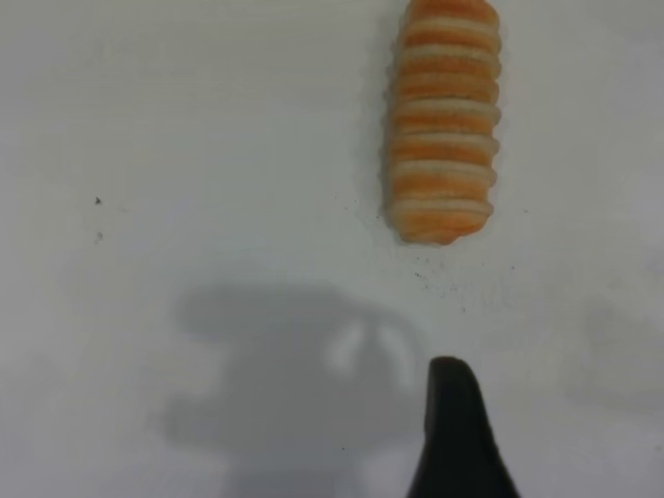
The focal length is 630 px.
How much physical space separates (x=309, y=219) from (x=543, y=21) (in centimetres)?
18.6

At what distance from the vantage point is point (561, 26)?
385 mm

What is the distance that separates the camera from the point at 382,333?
352 millimetres

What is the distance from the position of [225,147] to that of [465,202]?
0.453 feet

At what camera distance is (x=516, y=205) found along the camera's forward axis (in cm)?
37.0

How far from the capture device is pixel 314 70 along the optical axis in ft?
1.22

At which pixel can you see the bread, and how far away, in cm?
(444,119), 32.7 cm

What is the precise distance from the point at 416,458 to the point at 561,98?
0.23 meters

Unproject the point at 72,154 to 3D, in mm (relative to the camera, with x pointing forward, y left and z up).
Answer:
(352, 147, 56)

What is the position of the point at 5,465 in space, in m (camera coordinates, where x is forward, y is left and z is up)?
(0.325, 0.169, -0.106)

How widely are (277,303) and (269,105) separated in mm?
115

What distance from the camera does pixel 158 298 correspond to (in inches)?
13.58

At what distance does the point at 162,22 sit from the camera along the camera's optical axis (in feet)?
1.21

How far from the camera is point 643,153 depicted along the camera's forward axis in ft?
1.25

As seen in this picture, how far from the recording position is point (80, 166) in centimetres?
35.2
